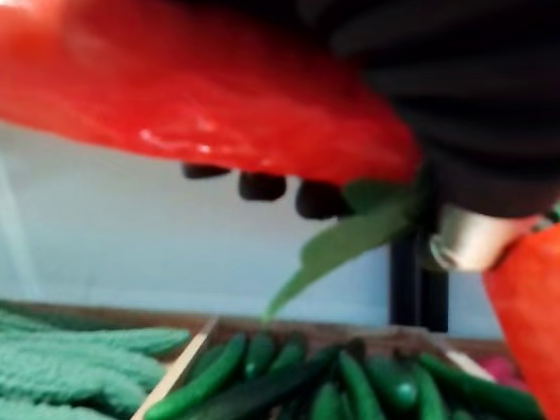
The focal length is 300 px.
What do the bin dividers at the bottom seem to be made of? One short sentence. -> They seem to be made of wood.
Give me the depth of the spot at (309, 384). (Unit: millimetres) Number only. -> 250
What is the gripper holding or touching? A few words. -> a large, shiny red vegetable-like object
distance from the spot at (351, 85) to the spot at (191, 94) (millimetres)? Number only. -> 37
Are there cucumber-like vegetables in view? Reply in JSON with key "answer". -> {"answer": "yes"}
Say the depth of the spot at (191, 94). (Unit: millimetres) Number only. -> 72
